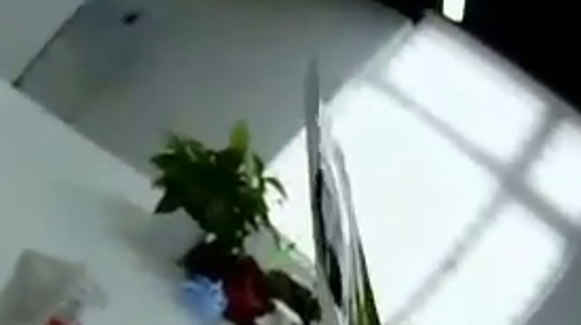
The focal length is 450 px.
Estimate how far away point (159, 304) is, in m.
0.779
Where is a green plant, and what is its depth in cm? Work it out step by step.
Location: (220, 186)
Edge pixels: (181, 136), (245, 240)
Span in the image = √((245 − 181)² + (240 − 136)²) = 122 px
Physical span ≈ 32.5 cm
Depth = focal length × physical span ÷ span in the image = 450 × 32.5 ÷ 122 = 119.9 cm
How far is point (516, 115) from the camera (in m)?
2.517
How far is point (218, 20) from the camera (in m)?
2.976
